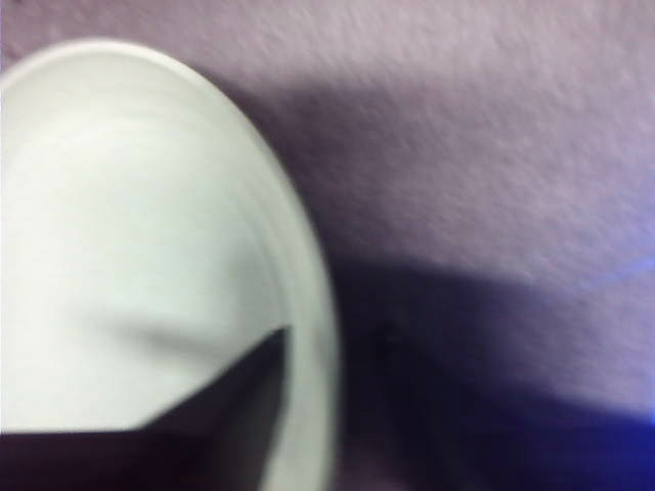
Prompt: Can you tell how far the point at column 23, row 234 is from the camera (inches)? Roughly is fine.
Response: 8in

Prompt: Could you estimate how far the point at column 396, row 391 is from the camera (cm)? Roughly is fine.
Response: 11cm

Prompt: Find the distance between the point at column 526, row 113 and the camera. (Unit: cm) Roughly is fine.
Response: 11cm

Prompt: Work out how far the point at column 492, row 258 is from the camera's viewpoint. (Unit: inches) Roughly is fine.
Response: 5in

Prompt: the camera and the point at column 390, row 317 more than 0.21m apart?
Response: No

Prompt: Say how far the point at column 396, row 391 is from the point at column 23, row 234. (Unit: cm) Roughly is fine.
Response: 18cm

